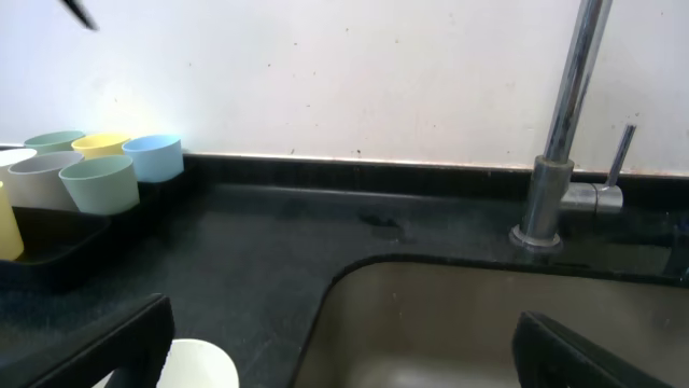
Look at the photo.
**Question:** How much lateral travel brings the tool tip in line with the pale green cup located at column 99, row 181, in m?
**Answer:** left 0.282 m

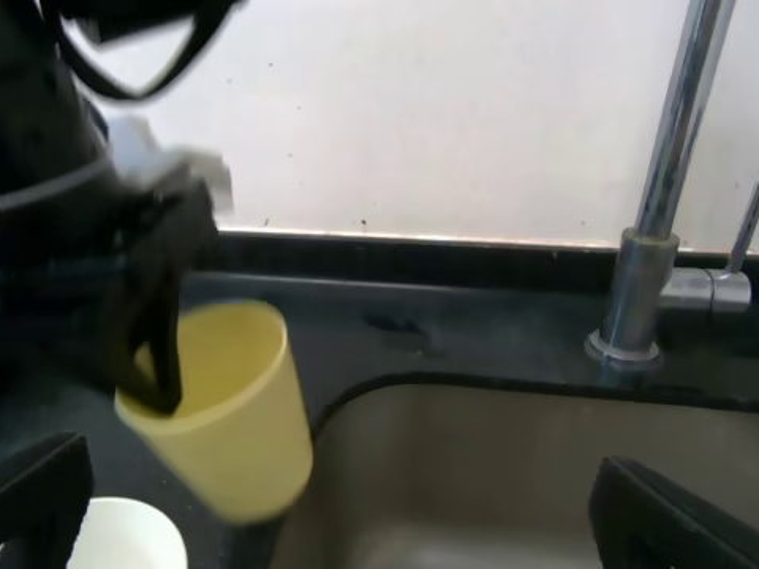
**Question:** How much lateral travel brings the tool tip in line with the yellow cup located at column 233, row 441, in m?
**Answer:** left 0.047 m

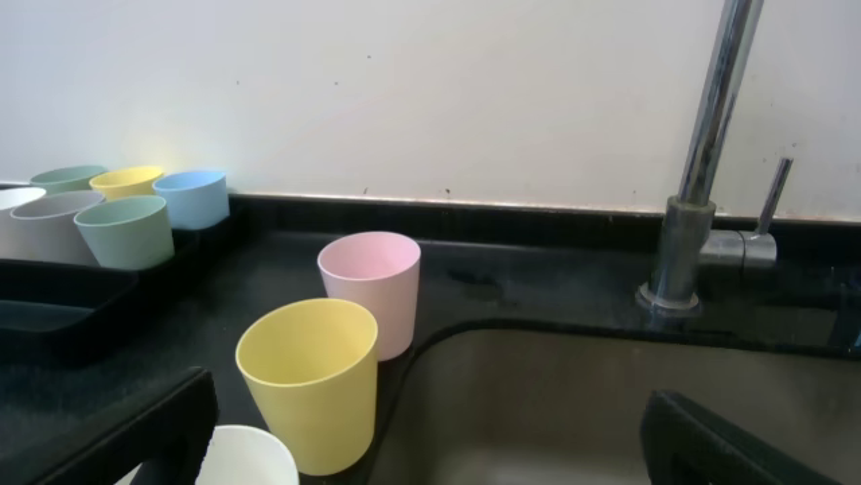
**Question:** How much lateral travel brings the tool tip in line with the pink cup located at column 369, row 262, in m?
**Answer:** left 0.054 m

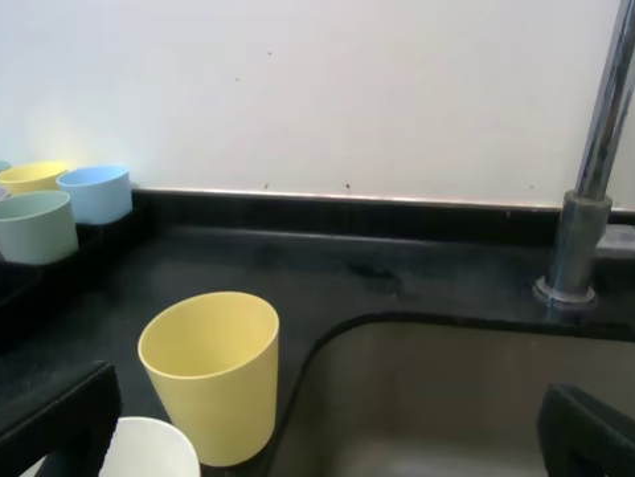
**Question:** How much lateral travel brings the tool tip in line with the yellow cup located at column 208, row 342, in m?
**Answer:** left 0.081 m

